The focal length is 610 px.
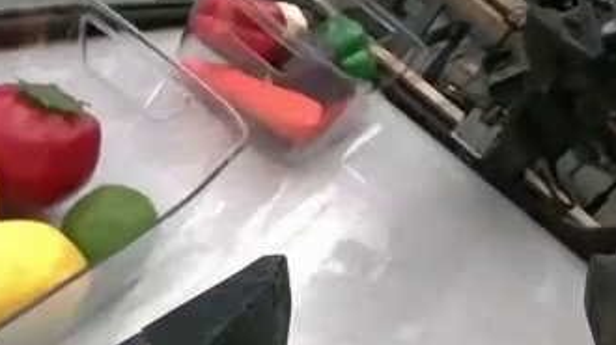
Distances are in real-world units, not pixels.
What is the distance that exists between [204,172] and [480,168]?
0.438 meters

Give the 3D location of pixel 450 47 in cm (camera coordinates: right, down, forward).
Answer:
(74.9, -65.2, 309.6)

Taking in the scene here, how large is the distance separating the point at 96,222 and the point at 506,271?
44.5cm

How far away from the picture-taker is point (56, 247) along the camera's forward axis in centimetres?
29.2

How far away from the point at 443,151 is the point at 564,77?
0.764 ft

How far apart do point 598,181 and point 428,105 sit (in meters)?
2.879

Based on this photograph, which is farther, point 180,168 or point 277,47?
point 277,47

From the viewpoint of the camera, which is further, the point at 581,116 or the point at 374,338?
the point at 581,116

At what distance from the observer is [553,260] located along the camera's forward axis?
70.9cm

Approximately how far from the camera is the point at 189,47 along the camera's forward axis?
1.798 feet

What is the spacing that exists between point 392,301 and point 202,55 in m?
0.267

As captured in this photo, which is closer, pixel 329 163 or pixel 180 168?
pixel 180 168

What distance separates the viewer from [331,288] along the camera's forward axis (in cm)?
45.2

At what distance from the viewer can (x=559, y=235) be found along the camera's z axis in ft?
2.511

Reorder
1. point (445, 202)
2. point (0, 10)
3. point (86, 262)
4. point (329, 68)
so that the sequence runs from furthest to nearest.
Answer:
1. point (445, 202)
2. point (329, 68)
3. point (0, 10)
4. point (86, 262)

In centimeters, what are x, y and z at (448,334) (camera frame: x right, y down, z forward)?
(11.6, 13.3, 48.3)

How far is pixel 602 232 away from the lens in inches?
29.40

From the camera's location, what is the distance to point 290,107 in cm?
53.2

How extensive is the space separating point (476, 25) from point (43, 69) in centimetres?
180.5

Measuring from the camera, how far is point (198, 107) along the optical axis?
0.548 meters

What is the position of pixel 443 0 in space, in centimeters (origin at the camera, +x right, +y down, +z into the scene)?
(47.9, -60.4, 209.1)

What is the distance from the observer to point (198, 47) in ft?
1.776

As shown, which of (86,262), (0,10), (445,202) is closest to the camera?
(86,262)
